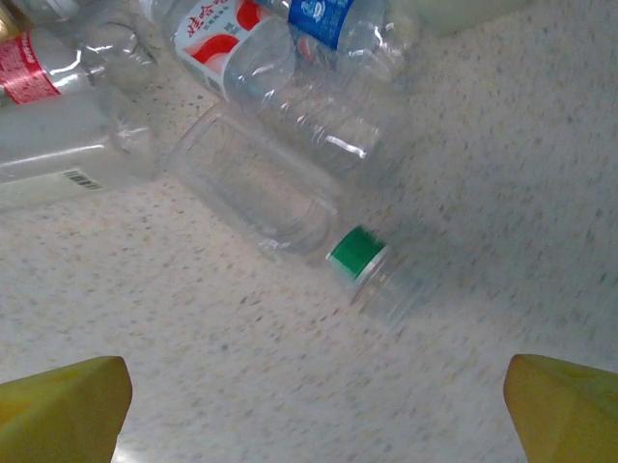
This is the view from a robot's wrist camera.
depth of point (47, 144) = 237 mm
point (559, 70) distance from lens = 259 mm
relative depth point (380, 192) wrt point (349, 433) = 37 mm
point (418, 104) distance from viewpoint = 268 mm
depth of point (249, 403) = 229 mm
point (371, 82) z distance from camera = 212 mm
